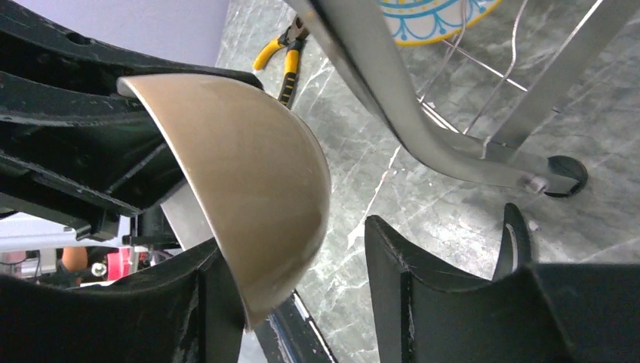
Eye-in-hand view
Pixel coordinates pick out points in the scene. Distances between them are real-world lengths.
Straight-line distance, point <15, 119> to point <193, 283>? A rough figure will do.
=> Around 0.10 meters
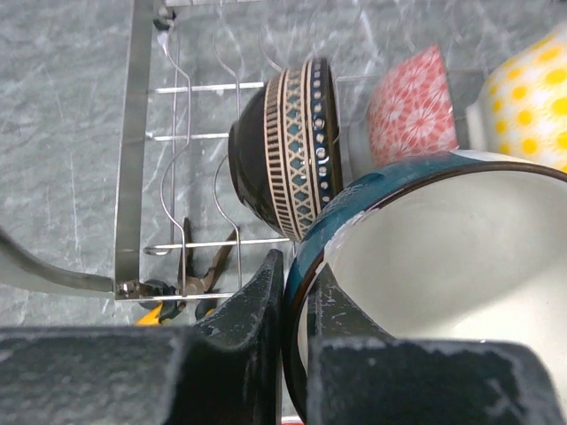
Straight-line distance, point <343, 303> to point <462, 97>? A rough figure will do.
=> Around 0.30 meters
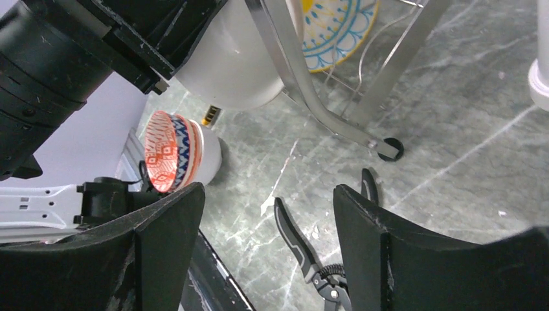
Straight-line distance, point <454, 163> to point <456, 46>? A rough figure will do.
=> Around 0.10 meters
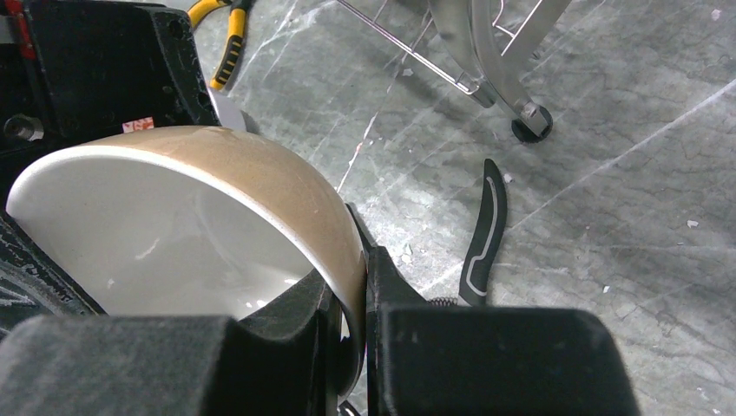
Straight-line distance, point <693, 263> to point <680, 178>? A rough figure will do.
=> Around 0.04 meters
